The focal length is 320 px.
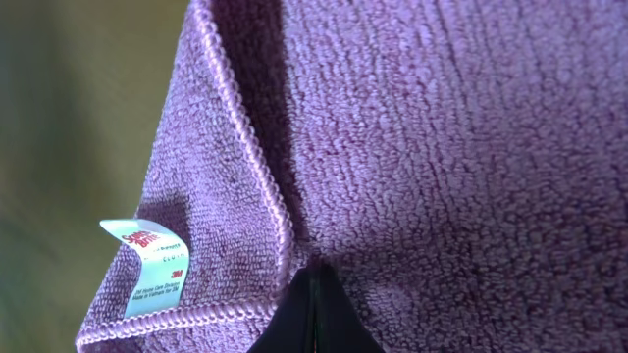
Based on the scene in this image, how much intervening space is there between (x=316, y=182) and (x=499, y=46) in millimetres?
54

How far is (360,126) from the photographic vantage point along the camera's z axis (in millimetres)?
82

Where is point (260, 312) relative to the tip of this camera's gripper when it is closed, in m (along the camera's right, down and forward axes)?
(-0.015, 0.007, 0.001)

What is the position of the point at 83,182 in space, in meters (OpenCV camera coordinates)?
(-0.095, 0.003, 0.132)

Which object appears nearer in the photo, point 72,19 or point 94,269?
point 72,19

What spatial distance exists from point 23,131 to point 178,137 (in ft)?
0.311

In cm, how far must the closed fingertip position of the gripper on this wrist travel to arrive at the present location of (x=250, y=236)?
2.5

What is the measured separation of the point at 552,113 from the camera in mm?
68

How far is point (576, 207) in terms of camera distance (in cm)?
7.0

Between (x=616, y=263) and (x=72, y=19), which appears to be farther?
(x=72, y=19)

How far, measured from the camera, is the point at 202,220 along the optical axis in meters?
0.107

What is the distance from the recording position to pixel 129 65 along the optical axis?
111 millimetres

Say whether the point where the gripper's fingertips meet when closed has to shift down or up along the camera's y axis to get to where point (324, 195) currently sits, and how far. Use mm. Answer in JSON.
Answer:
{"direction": "up", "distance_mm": 29}

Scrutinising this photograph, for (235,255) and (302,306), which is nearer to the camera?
(302,306)

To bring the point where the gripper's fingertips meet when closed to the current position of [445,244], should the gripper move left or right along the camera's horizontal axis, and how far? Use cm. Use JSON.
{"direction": "right", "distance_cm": 3.5}

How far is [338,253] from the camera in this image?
0.298 ft

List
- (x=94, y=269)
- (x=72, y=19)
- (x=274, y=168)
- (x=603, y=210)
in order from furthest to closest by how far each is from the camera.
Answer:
(x=94, y=269) → (x=72, y=19) → (x=274, y=168) → (x=603, y=210)

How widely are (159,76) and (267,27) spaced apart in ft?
0.145

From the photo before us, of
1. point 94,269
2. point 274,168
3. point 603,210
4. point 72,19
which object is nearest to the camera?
point 603,210

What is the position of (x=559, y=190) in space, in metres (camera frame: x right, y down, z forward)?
(0.055, 0.003, 0.070)

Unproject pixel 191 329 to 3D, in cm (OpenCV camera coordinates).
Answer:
(-4.3, 5.6, 11.5)

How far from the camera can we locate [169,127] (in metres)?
0.106

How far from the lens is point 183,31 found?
0.098 metres

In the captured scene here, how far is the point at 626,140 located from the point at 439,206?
3.9 cm

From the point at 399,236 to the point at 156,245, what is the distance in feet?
0.281

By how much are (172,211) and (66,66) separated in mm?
74

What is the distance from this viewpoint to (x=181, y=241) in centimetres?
11.3
